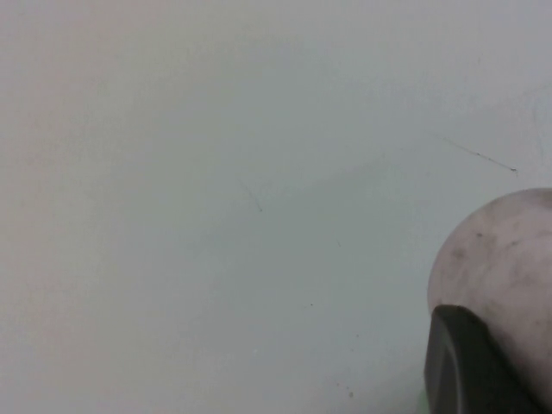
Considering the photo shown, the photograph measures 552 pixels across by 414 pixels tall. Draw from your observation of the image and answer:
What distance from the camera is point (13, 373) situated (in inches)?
18.10

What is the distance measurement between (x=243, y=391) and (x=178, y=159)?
24.0cm

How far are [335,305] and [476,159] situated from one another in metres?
0.216

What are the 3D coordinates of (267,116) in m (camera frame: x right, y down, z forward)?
(-0.009, -0.088, 0.484)

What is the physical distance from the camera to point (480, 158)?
56.2 centimetres

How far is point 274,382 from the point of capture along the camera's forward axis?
1.761ft

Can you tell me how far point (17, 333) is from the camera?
455mm

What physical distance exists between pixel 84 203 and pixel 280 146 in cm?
18.2

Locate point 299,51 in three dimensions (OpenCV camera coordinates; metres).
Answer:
(0.020, -0.148, 0.484)

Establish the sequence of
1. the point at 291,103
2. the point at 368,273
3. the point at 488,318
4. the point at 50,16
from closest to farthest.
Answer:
the point at 488,318
the point at 50,16
the point at 291,103
the point at 368,273

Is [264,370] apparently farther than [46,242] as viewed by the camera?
Yes

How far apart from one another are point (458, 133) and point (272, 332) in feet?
0.918

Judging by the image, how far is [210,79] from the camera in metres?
0.465

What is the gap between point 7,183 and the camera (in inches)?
17.12

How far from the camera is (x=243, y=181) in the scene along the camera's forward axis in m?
0.487

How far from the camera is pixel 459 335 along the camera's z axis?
3.90 inches

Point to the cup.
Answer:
(504, 250)

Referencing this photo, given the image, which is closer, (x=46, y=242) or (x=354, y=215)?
(x=46, y=242)
